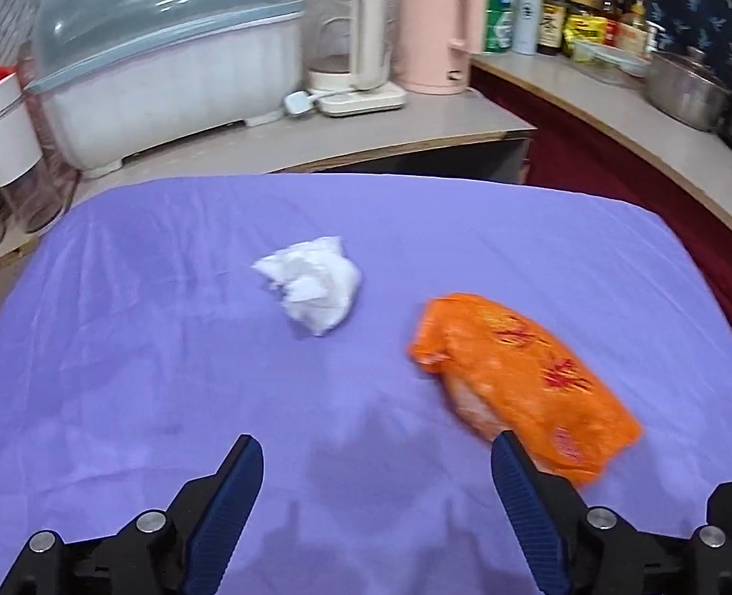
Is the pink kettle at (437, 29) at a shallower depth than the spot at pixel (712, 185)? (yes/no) no
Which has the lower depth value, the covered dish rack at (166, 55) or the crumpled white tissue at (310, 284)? the crumpled white tissue
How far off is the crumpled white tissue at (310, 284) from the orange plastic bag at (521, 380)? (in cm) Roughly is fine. 13 cm
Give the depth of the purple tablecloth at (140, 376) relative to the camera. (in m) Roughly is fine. 0.23 m
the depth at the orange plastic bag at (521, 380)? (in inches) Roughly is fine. 8 in
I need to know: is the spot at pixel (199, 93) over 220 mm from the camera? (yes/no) yes
